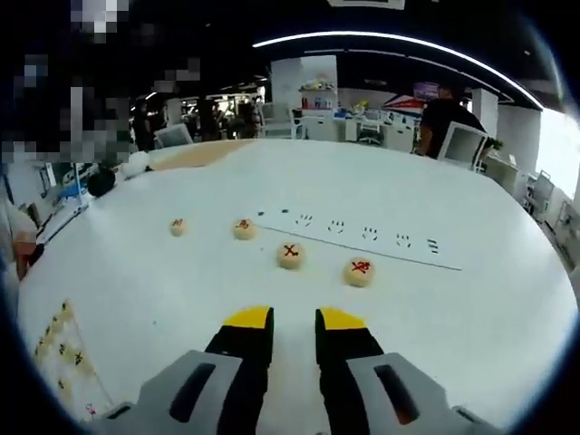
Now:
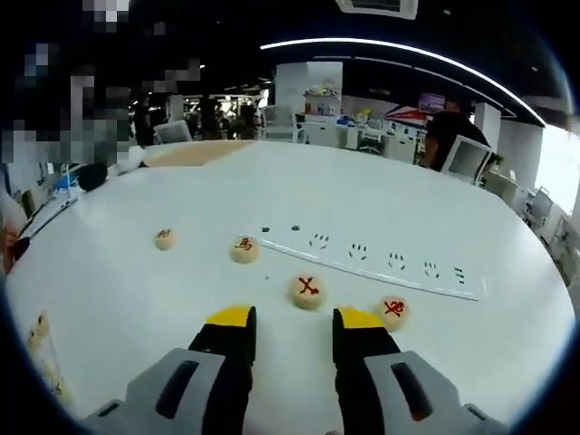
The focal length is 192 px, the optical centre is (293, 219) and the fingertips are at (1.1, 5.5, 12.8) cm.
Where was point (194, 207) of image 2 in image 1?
[201, 201]
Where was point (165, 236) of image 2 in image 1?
[178, 225]
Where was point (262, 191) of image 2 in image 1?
[260, 185]
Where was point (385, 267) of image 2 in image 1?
[361, 238]
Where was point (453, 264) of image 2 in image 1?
[428, 236]
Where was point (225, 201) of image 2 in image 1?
[227, 195]
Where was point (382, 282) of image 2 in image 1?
[360, 250]
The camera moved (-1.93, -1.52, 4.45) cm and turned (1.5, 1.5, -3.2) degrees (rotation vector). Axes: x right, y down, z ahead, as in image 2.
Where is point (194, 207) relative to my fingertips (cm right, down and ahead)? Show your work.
Same point in image 1: (201, 201)
Lens distortion: small
Corrected for the turn = (201, 201) rotated by (-1.5, -1.5, 3.2) degrees = (196, 201)
Parallax in y = 201 − 207 = -6 px, too small to triangulate
Depth by eye ≈ 26.9 cm
Right of the camera ≈ -15.3 cm
Down from the camera ≈ -2.0 cm
From the fingertips = (right, down, depth) − fingertips = (-15.3, -2.0, 26.9) − (1.1, 5.5, 12.8) = (-16.4, -7.5, 14.1) cm
Between the fingers? no
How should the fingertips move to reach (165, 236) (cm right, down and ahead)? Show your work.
Same point in image 1: (178, 225)
Lens distortion: too large to triangulate
Depth by eye ≈ 18.6 cm
Right of the camera ≈ -14.7 cm
Down from the camera ≈ 2.0 cm
From the fingertips = (right, down, depth) − fingertips = (-14.7, 2.0, 18.6) − (1.1, 5.5, 12.8) = (-15.8, -3.5, 5.8) cm
Between the fingers? no
